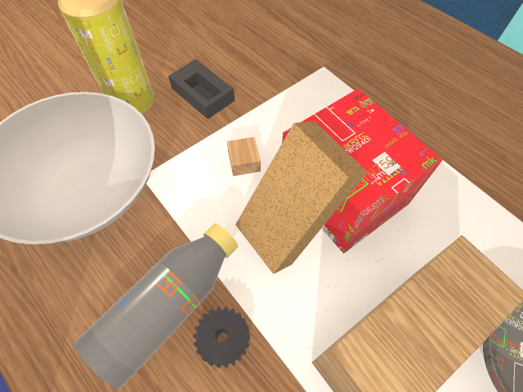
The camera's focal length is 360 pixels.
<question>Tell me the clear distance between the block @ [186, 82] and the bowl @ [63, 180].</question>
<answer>Approximately 74 millimetres</answer>
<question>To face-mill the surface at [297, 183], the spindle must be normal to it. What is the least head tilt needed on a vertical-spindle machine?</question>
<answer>Approximately 60°</answer>
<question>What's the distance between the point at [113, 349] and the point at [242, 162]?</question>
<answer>Approximately 201 millimetres</answer>
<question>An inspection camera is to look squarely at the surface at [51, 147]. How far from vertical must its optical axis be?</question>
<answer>Approximately 39°</answer>
